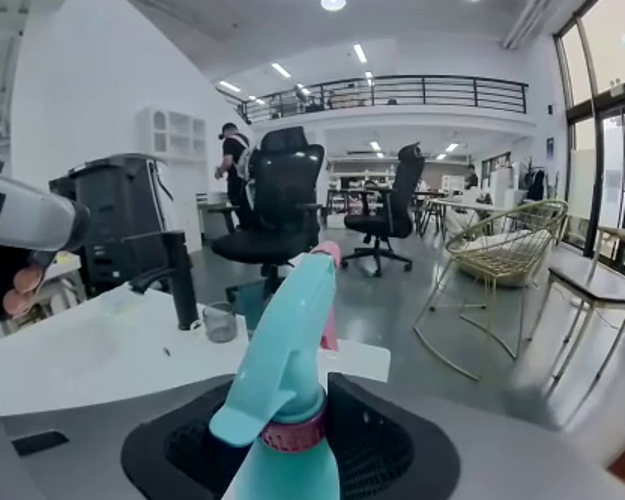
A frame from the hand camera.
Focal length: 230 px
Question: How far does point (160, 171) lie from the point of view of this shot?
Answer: 140 cm

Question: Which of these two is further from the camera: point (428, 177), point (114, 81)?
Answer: point (428, 177)

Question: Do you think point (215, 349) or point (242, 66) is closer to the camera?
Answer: point (215, 349)

